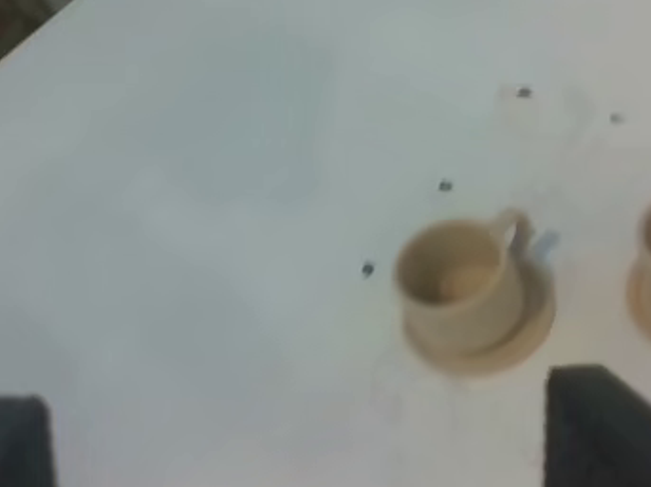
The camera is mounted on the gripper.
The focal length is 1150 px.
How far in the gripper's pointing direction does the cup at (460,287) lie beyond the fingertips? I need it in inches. 15.0
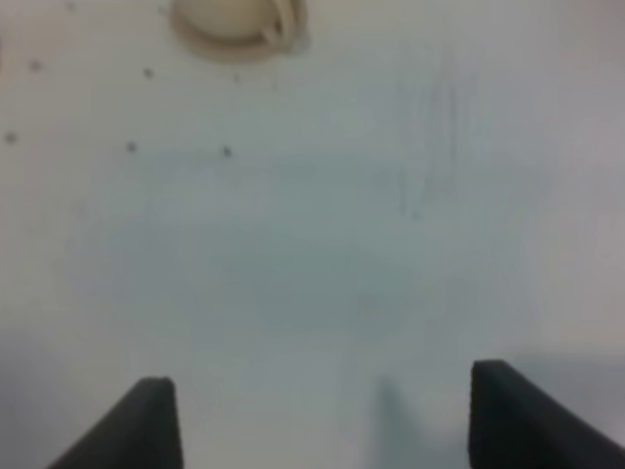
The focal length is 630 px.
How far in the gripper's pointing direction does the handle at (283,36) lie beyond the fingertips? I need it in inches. 15.9
